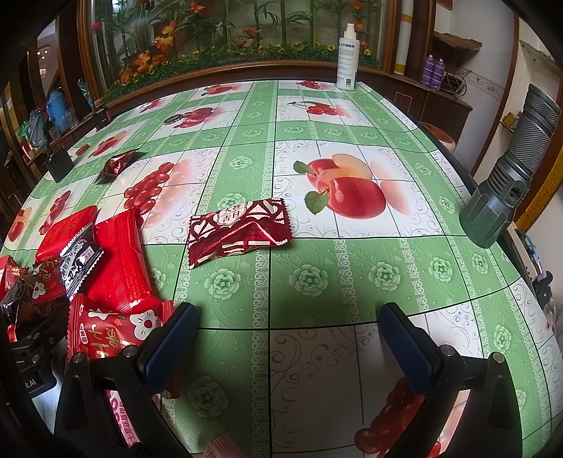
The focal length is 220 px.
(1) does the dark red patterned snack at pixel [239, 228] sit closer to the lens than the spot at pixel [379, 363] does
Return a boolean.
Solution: False
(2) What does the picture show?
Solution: A robot gripper reaches over a table with a green and white fruit-patterned cover, with several red wrapped packets on the left and a white bottle at the back.
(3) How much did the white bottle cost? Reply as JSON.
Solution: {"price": null, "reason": "The photo can't show what the bottle cost."}
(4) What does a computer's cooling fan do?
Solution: It moves air to carry heat away from parts such as the processor.
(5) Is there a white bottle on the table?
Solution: Yes, at the far edge.
